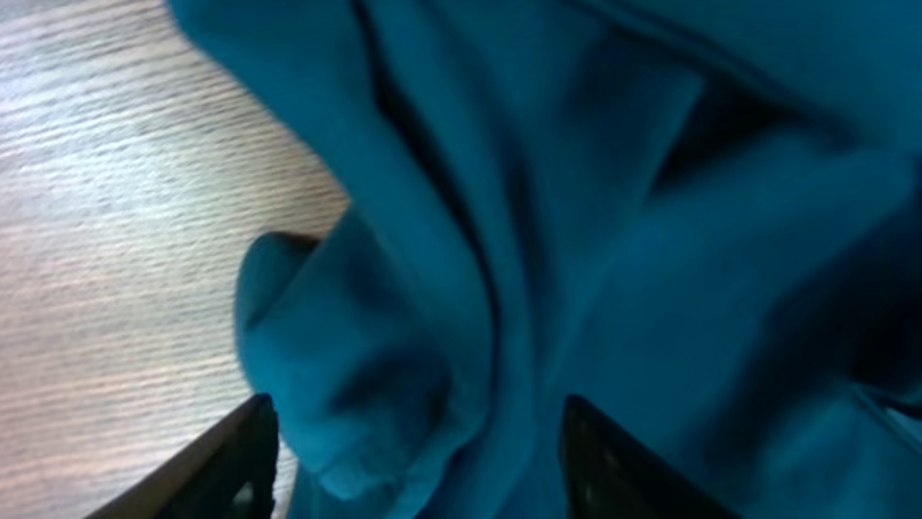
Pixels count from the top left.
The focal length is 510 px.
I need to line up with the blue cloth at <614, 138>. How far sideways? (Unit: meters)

For the blue cloth at <614, 138>: 0.054 m to the right.

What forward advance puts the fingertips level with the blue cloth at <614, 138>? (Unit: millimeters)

68 mm in the pointing direction.

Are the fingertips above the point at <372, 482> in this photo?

Yes.

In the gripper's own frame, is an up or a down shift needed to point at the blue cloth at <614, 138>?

In the end effector's frame, the vertical direction toward the blue cloth at <614, 138> is up.

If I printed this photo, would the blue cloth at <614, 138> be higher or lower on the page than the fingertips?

The blue cloth at <614, 138> is higher in the photo.

